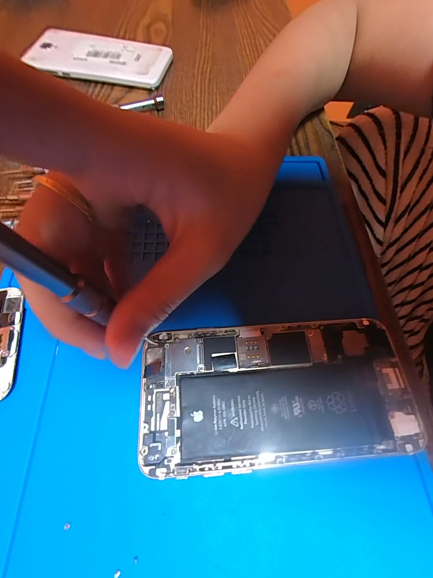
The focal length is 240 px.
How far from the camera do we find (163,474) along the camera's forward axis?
4.22 inches

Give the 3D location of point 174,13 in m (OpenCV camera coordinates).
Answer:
(-0.056, -0.360, 0.318)

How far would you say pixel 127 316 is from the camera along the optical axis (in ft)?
0.272

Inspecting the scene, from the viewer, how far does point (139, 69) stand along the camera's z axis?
245 millimetres

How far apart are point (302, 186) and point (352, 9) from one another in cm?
13.5

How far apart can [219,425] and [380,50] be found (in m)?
0.277

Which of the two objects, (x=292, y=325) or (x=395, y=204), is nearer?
(x=292, y=325)

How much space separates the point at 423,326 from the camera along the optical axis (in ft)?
1.089

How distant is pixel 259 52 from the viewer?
29.8 cm

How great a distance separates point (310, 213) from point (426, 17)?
14.0 cm

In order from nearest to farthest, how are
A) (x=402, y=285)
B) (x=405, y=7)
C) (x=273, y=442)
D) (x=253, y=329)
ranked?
(x=273, y=442) → (x=253, y=329) → (x=405, y=7) → (x=402, y=285)

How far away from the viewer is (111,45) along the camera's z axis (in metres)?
0.259

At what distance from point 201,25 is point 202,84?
0.137 m

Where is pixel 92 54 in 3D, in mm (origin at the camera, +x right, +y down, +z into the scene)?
(-129, -244, 253)

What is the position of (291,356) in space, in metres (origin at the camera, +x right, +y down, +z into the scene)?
(0.041, 0.036, 0.132)

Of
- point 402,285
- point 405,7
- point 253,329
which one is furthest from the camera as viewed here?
point 402,285

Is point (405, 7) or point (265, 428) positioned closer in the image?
point (265, 428)

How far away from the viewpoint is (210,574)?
13.5cm

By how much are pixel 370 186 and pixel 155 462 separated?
0.315 metres

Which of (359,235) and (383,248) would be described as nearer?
(359,235)

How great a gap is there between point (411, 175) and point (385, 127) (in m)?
0.056

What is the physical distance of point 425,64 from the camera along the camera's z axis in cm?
16.5

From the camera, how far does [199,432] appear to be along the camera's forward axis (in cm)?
11.5
